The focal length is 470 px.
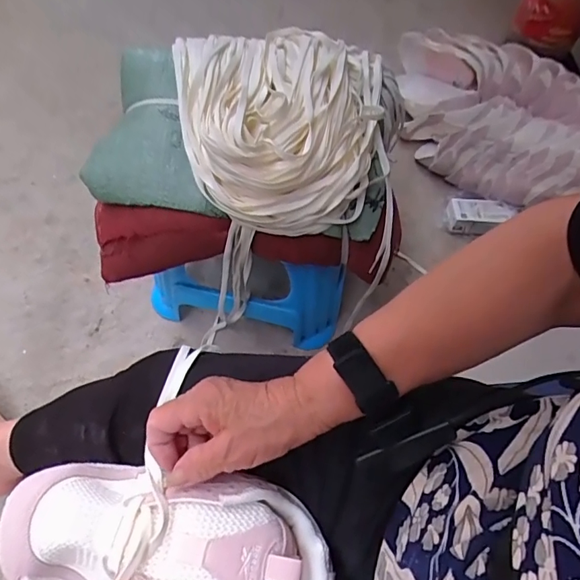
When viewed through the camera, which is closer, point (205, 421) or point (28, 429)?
point (205, 421)

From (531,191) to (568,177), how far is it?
6.2cm

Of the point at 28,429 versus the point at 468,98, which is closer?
the point at 28,429

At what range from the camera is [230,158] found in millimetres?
481

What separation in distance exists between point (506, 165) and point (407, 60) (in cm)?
48.7

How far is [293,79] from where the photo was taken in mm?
550

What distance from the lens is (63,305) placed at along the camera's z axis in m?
0.818

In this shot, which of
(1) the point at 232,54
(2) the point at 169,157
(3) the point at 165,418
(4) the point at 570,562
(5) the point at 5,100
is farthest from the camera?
(5) the point at 5,100

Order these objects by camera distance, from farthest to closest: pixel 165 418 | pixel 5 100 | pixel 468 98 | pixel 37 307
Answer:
pixel 468 98 > pixel 5 100 > pixel 37 307 > pixel 165 418

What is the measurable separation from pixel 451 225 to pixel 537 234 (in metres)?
0.696

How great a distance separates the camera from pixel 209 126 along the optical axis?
490mm

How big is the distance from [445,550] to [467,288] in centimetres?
15.2

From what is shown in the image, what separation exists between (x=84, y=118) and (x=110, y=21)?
52.1cm

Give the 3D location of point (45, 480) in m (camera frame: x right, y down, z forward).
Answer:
(-0.169, 0.131, 0.327)

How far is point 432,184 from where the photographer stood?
1.003 metres

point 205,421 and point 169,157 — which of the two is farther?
point 169,157

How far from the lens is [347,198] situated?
524 millimetres

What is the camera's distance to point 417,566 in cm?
27.9

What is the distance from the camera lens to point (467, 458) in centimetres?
31.3

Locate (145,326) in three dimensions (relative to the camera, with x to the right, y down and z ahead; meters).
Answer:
(-0.246, 0.062, 0.804)

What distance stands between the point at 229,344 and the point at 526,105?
0.790 metres

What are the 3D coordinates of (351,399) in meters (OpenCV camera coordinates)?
(0.040, 0.071, 0.307)

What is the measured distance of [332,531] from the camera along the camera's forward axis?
36.3 centimetres
